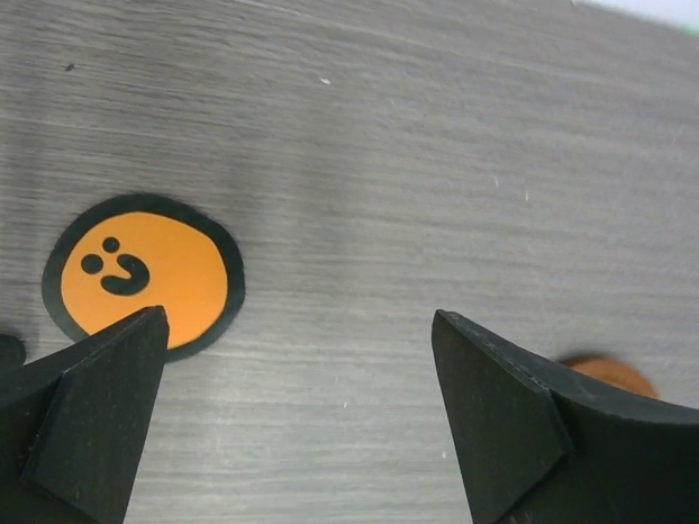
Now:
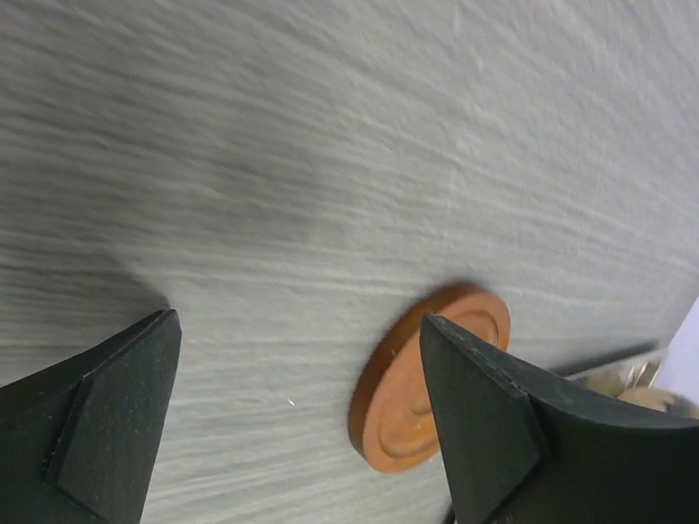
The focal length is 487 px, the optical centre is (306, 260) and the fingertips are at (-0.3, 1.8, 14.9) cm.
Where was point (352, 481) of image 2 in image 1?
out of view
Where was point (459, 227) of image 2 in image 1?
[559, 311]
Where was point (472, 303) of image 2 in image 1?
[591, 369]
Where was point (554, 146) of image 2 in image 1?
[639, 233]
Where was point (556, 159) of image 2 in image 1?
[648, 242]
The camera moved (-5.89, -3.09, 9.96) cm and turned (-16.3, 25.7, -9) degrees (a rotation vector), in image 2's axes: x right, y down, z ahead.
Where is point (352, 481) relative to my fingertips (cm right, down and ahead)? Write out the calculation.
Same point in image 1: out of view, so can't triangulate
Estimated depth ≈ 26.1 cm
Right of the camera = (x − centre x) × depth / focal length = (352 − 306) × 26.1 / 487 = 2.5 cm
Down from the camera = (y − centre y) × depth / focal length = (481 − 260) × 26.1 / 487 = 11.8 cm
From the fingertips = (right, down, depth) − fingertips = (2.5, 11.8, 26.1) − (-0.3, 1.8, 14.9) = (2.8, 10.0, 11.2) cm
Between the fingers? no
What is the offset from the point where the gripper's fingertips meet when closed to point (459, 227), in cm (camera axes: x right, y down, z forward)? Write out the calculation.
Same point in image 1: (559, 311)
Lens distortion: small
Without the rotation = (559, 311) rotated by (16.3, -25.7, 9) degrees = (322, 190)
Disparity in x = 322 − 459 = -137 px
Pixels from centre = 322 − 306 = 16 px
Depth = (focal length × move right − pixels from centre × move ahead) / disparity = (487 × (-5.89) − 16 × 9.96) / (-137) = (-2868.43 − 159.36) / (-137) = -3027.79 / (-137) = 22.1 cm
Right of the camera = (x − centre x) × depth / focal length = (459 − 306) × 22.1 / 487 = 6.9 cm
Down from the camera = (y − centre y) × depth / focal length = (227 − 260) × 22.1 / 487 = -1.5 cm
From the fingertips = (right, down, depth) − fingertips = (6.9, -1.5, 22.1) − (-0.3, 1.8, 14.9) = (7.2, -3.3, 7.2) cm
Between the fingers? no
